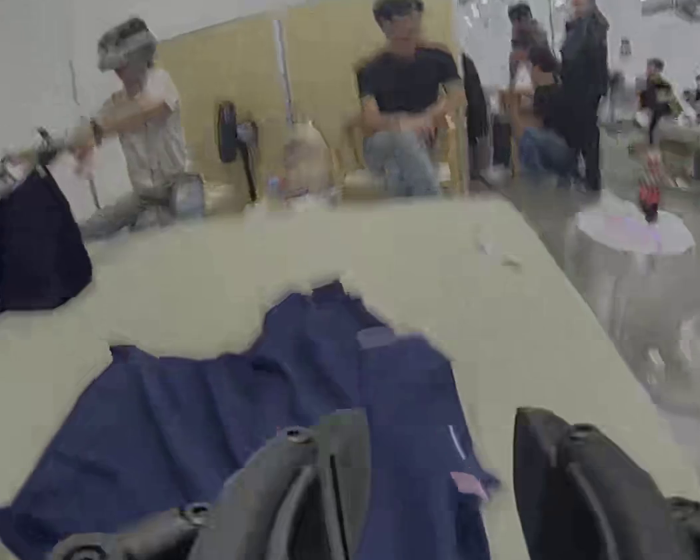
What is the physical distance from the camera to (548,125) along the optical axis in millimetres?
2420

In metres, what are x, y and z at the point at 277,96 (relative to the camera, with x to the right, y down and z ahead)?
(-0.462, -1.048, 2.041)

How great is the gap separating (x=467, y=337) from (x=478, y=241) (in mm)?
360

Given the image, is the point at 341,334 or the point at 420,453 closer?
the point at 420,453

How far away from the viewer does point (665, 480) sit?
24.9 centimetres

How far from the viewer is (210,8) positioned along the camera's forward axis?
2.762m

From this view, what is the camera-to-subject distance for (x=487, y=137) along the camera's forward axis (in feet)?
9.907

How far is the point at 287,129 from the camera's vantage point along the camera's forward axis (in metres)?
2.116

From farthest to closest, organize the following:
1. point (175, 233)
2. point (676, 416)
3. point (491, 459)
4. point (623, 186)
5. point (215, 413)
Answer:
1. point (623, 186)
2. point (175, 233)
3. point (676, 416)
4. point (215, 413)
5. point (491, 459)

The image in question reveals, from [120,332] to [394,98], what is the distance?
142.8 centimetres

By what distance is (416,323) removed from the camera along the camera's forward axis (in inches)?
23.01

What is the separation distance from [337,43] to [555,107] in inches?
65.37

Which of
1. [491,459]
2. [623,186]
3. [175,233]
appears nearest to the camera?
[491,459]

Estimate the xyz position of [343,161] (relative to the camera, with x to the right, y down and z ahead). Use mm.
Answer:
(-45, -547, 1719)

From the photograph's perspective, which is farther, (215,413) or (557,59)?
(557,59)

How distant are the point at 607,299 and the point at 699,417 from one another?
0.457 metres

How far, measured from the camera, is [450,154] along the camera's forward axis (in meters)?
1.475

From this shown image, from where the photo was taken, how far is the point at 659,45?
4.842m

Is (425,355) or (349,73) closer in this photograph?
(425,355)

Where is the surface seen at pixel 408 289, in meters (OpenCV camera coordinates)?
(0.105, 0.017, 0.685)

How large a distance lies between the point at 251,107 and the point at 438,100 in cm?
112.9

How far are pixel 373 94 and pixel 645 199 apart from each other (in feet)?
4.101

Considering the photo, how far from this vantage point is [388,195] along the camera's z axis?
149.0cm
